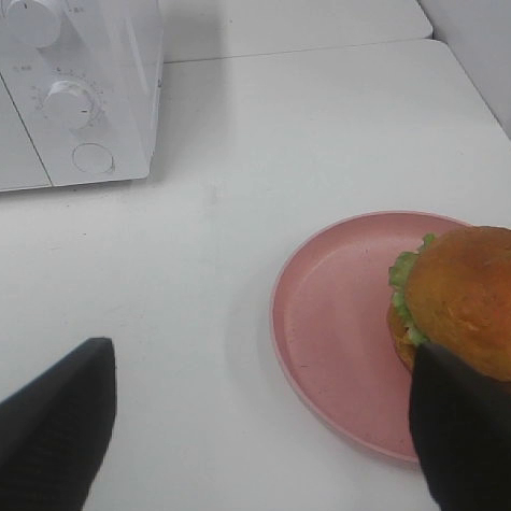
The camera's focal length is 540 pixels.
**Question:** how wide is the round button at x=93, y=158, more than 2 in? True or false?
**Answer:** False.

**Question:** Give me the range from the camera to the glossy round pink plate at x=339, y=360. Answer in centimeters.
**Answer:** 39.2 cm.

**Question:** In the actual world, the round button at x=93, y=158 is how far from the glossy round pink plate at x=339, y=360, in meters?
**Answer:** 0.286 m.

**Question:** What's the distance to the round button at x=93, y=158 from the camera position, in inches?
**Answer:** 19.5 in.

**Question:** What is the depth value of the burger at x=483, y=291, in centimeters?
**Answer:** 32.1 cm.

